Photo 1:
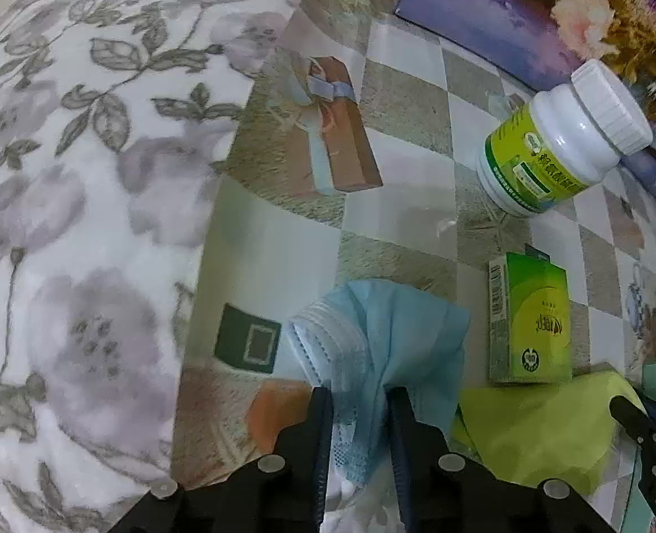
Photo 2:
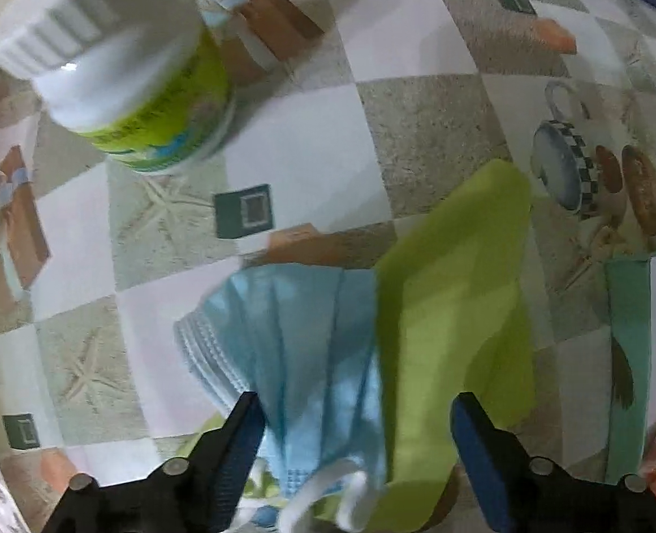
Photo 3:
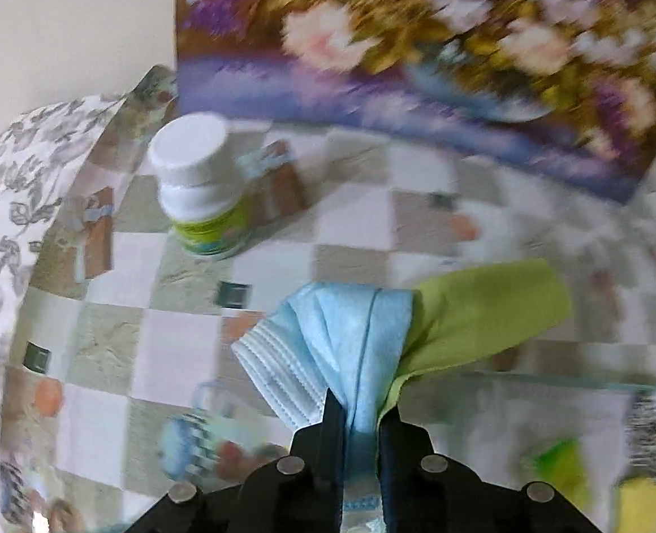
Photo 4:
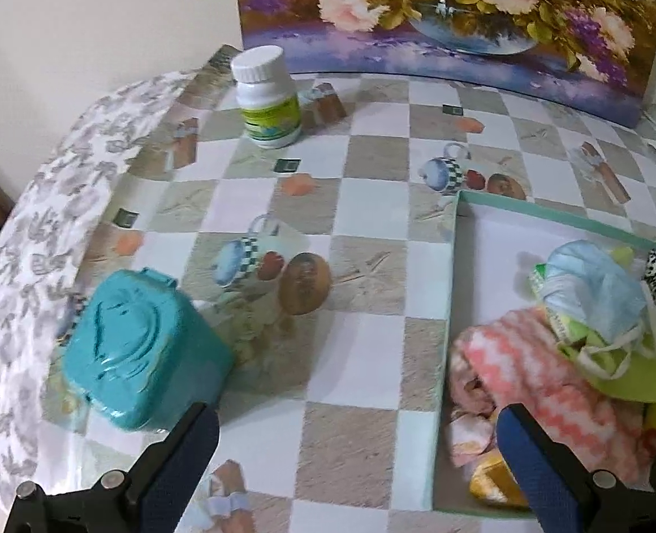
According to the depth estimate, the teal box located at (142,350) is 15 cm from the camera.
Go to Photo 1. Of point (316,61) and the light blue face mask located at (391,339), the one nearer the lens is the light blue face mask located at (391,339).
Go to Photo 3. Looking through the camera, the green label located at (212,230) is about 25 cm away.
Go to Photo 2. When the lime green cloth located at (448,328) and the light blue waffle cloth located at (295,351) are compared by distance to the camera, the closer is the light blue waffle cloth.
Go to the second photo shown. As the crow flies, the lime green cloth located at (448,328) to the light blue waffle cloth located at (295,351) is 6 cm.
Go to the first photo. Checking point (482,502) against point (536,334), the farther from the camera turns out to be point (536,334).
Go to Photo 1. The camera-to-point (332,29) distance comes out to 19 cm.
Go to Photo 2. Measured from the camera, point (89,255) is 14 cm away.
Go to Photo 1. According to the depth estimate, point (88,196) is 13 cm from the camera.
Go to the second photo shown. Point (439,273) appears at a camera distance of 13 cm.
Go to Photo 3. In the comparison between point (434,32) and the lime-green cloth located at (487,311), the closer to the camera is the lime-green cloth located at (487,311).
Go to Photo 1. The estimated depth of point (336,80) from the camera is 18 cm.
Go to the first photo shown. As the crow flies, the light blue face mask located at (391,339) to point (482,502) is 7 cm.
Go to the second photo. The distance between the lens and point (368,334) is 11 cm.
